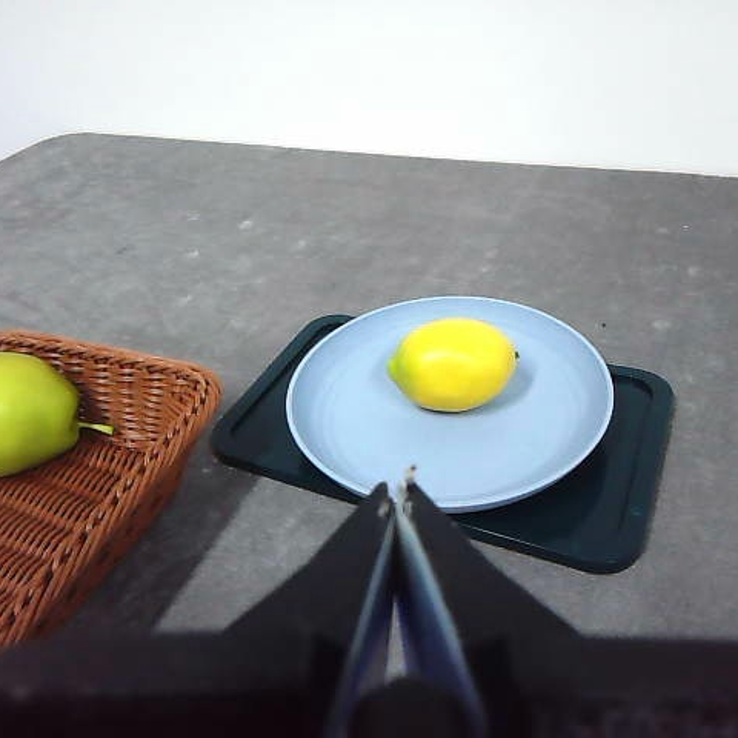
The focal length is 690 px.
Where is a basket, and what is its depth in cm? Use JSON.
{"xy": [46, 508], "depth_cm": 40.8}
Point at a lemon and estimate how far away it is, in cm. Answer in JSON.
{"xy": [455, 362], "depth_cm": 40.5}
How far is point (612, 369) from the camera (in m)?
0.459
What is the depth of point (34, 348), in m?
0.442
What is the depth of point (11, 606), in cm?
28.9
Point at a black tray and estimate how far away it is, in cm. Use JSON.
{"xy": [614, 515], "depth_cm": 36.7}
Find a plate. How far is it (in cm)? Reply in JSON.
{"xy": [540, 431], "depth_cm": 41.6}
